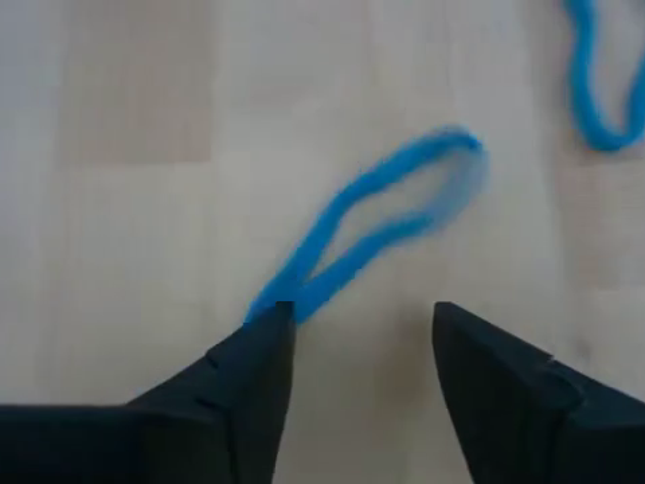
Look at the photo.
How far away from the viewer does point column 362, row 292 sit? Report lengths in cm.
11.7 centimetres.
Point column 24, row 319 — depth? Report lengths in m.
0.115 metres.
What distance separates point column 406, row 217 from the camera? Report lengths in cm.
12.2 centimetres.
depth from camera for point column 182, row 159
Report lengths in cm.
12.5 centimetres.
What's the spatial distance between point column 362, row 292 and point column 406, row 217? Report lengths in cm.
2.5 centimetres.
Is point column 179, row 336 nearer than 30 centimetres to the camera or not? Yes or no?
Yes.
